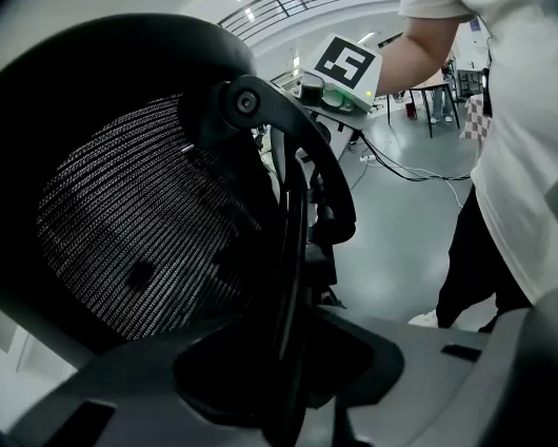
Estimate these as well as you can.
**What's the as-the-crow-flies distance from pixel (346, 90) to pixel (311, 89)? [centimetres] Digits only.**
4.2

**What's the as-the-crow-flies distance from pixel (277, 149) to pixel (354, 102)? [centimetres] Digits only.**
11.9

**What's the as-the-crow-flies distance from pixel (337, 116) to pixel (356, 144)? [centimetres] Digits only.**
269.3

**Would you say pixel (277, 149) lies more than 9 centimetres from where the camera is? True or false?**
true

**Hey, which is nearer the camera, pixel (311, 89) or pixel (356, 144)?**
pixel (311, 89)

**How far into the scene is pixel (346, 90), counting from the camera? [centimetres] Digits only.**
14.4

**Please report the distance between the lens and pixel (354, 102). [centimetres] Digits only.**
16.0

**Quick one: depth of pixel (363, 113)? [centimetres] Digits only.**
17.1

